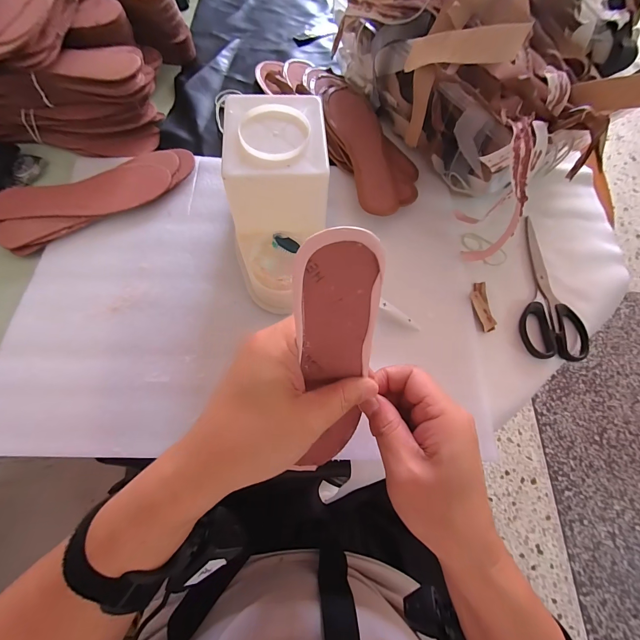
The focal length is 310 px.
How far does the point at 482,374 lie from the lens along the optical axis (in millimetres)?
344

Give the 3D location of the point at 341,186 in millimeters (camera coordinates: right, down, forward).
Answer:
(28, -177, 412)

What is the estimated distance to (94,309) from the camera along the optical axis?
13.17 inches

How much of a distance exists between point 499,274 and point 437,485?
0.302 m

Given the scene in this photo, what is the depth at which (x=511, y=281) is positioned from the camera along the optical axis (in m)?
0.396

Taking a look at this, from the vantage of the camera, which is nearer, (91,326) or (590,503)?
(91,326)

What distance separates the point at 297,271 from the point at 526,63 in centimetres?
38.7

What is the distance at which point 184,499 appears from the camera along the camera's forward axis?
0.570 feet

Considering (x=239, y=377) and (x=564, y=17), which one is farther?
(x=564, y=17)

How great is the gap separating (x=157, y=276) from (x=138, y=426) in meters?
0.160

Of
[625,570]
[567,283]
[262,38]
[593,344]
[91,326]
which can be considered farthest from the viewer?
[593,344]

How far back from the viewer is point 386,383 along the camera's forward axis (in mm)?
241

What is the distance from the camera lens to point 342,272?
0.173 m

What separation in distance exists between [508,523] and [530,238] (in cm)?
90.0

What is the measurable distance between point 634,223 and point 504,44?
151.4 cm

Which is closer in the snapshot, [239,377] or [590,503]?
[239,377]

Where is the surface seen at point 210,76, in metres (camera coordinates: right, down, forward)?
(-0.170, -0.379, 0.485)

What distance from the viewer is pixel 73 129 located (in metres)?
0.409

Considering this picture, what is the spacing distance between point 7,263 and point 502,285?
24.14 inches

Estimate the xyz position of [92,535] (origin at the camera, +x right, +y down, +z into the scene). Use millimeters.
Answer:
(-137, 130, 188)

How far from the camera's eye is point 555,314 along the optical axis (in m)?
0.375

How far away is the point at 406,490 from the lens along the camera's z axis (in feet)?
0.672

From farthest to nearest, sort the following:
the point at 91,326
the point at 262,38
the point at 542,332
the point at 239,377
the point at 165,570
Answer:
1. the point at 262,38
2. the point at 542,332
3. the point at 91,326
4. the point at 165,570
5. the point at 239,377
